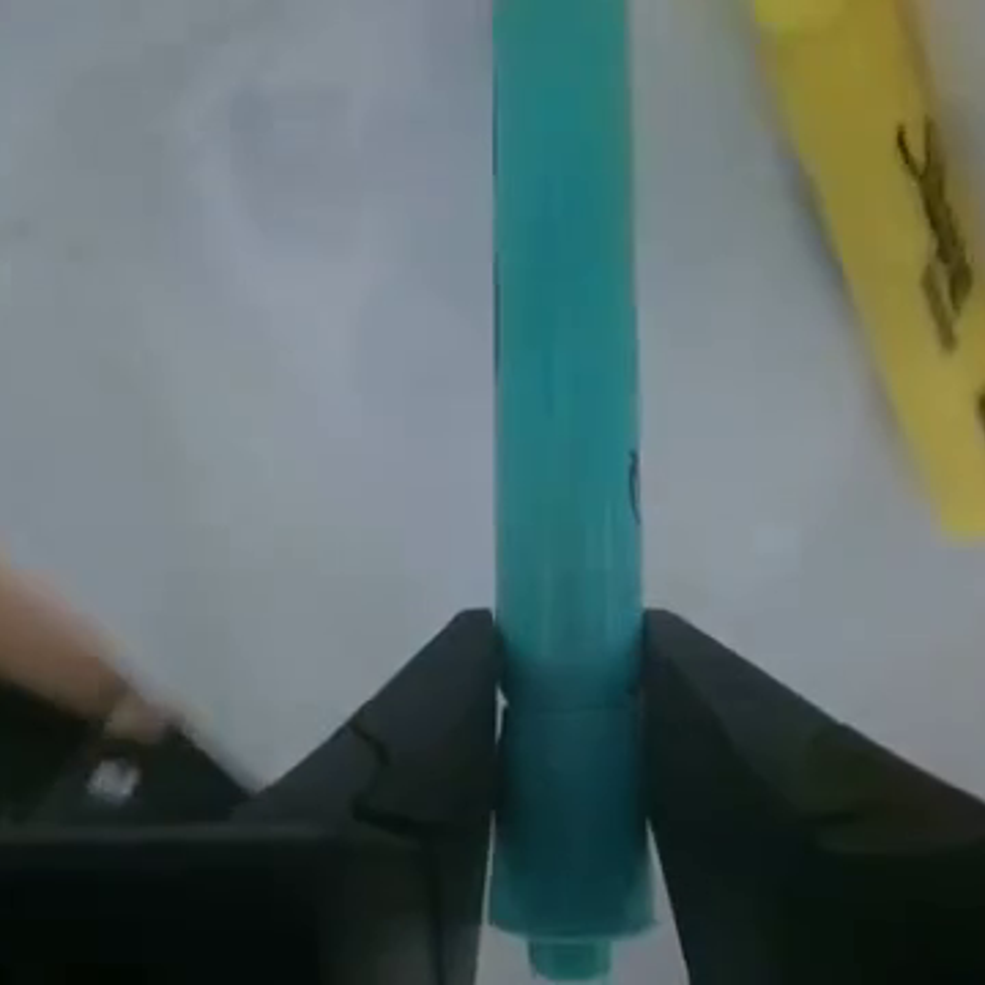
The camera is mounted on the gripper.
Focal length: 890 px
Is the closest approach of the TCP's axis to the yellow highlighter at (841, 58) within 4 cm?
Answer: nope
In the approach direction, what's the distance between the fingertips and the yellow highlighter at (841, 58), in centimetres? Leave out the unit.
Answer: 4.9
